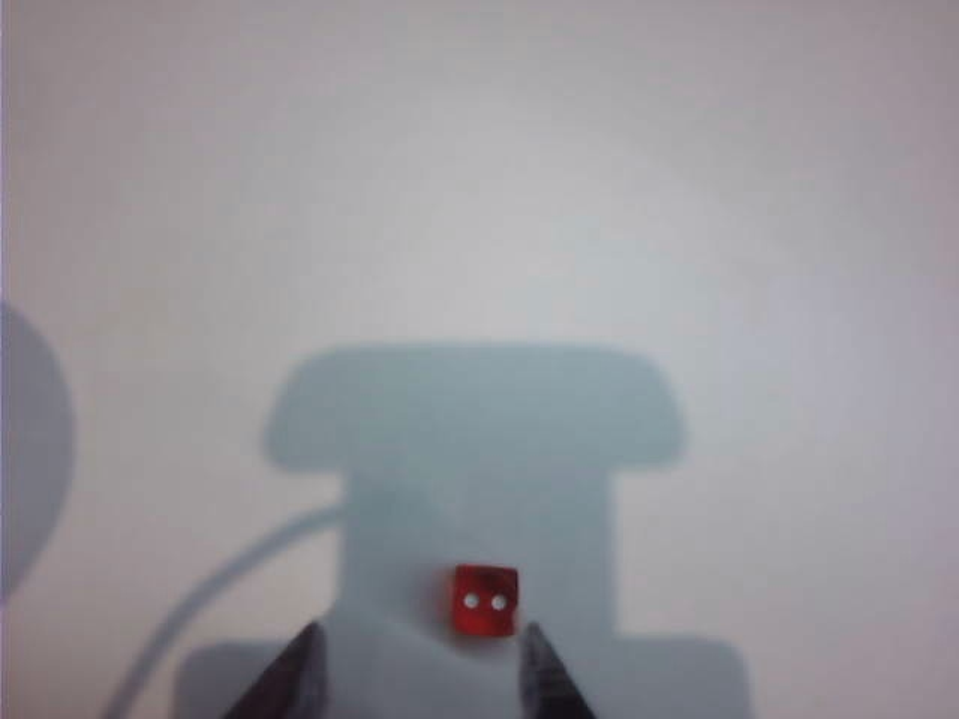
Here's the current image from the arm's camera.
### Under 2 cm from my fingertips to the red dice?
no

